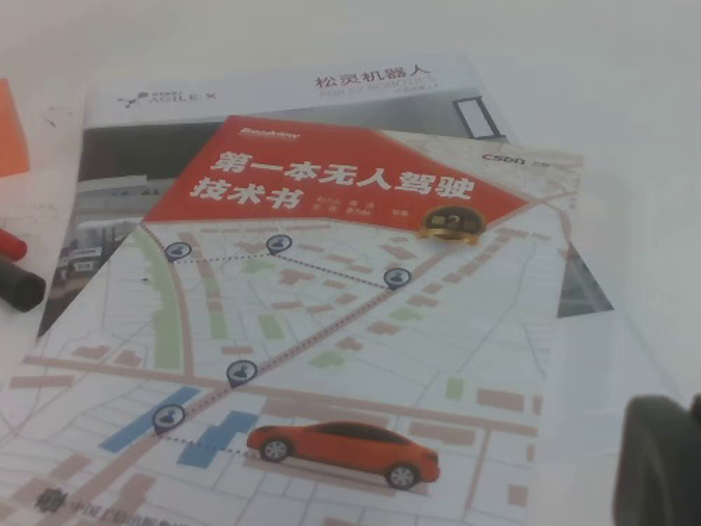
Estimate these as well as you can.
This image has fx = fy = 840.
Looking at this photo, what's the depth of the point at <253, 37>?
Answer: Around 54 cm
Find the map booklet. Give the pixel, then the depth in centimeters. If it isn't there, say 'skip'.
Answer: <289, 376>, 28 cm
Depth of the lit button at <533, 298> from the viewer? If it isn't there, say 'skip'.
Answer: skip
Say whether the point at <389, 480> is located less than 12 cm from the camera that shot this. Write 1 for yes and 0 for no.
Answer: 0
